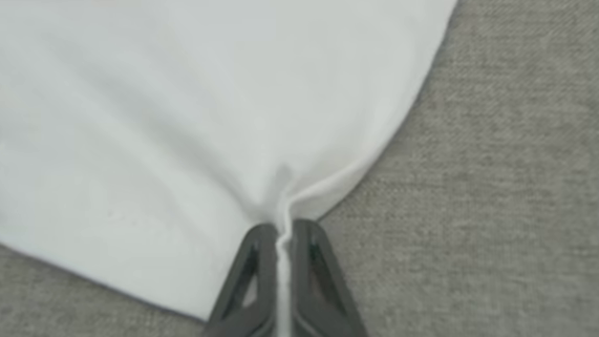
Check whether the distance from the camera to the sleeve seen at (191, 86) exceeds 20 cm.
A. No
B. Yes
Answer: A.
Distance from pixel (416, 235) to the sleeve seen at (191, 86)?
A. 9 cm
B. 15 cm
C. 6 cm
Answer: C.
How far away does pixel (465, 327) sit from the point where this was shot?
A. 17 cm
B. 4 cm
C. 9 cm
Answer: C.
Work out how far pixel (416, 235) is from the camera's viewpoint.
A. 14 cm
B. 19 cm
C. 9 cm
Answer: C.
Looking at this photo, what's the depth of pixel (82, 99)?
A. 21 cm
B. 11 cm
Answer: B.
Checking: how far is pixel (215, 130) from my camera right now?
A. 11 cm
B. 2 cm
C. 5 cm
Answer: A.
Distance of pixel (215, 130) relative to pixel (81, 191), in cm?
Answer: 3 cm.
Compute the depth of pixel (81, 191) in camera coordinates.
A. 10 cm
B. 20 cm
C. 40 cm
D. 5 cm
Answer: A.
